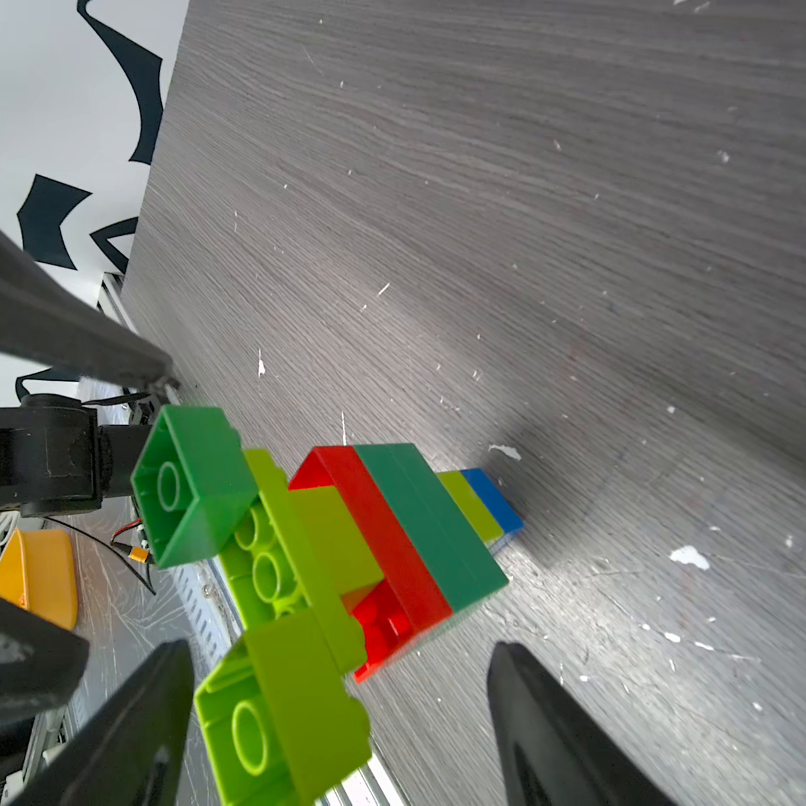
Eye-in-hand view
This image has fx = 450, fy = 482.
**The tapered multicolour plastic-brick carrot at (411, 529) is on the left or the right of the end effector?
Options: right | left**
right

**How far ahead along the tool axis is the tapered multicolour plastic-brick carrot at (411, 529) from the TCP?
Options: 88 mm | 55 mm | 34 mm | 141 mm**
55 mm

